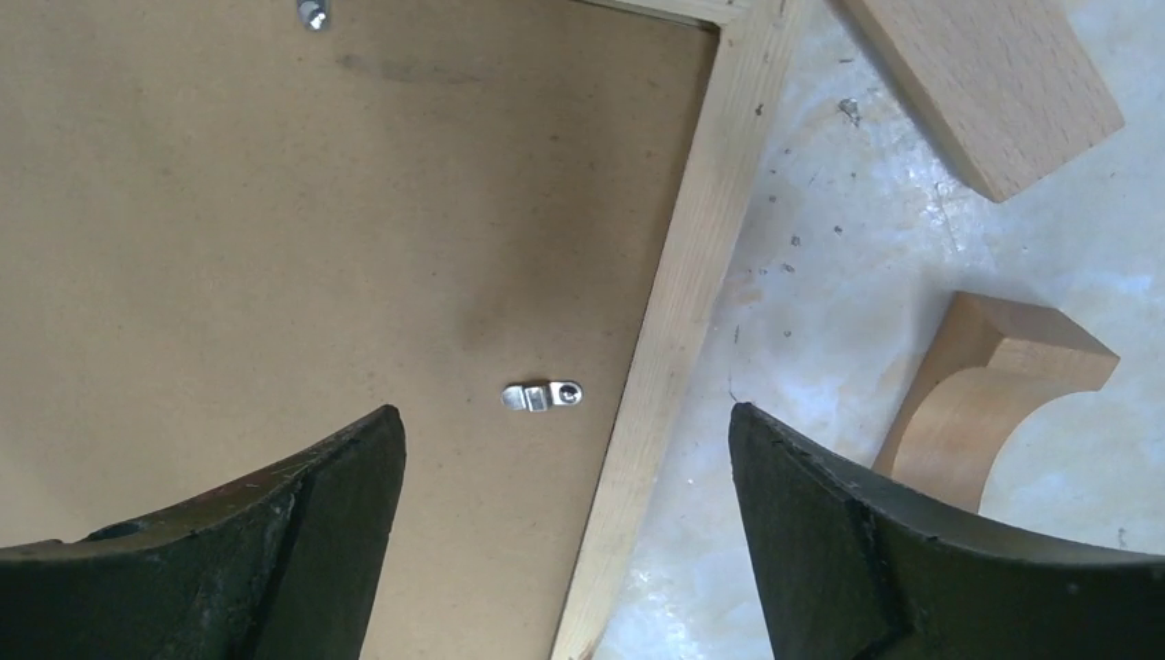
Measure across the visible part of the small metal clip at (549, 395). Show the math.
Actual span ≈ 2.5 cm
Endpoints: (502, 400), (581, 393)
Span in the image = √((581 − 502)² + (400 − 393)²) = 79 px
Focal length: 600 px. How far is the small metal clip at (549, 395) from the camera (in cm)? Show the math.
Depth = focal length × actual span ÷ span in the image = 600 × 2.5 ÷ 79 = 19.0 cm
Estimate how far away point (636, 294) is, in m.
0.162
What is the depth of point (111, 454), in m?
0.231
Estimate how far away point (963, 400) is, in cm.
14.6
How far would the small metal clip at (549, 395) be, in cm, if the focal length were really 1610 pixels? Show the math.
Depth = focal length × actual span ÷ span in the image = 1610 × 2.5 ÷ 79 = 50.9 cm
